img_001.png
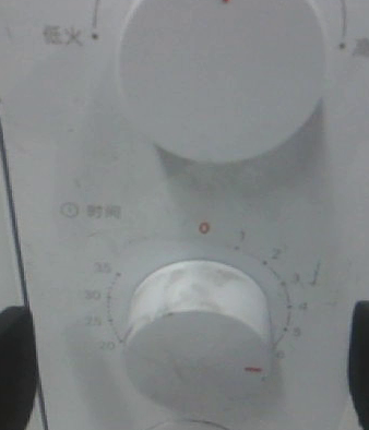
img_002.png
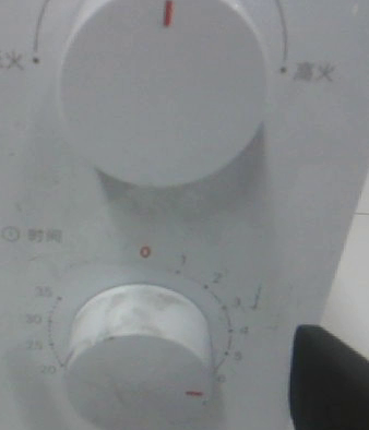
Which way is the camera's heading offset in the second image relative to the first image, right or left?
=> right
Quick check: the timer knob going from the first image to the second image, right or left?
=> left
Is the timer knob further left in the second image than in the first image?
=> yes
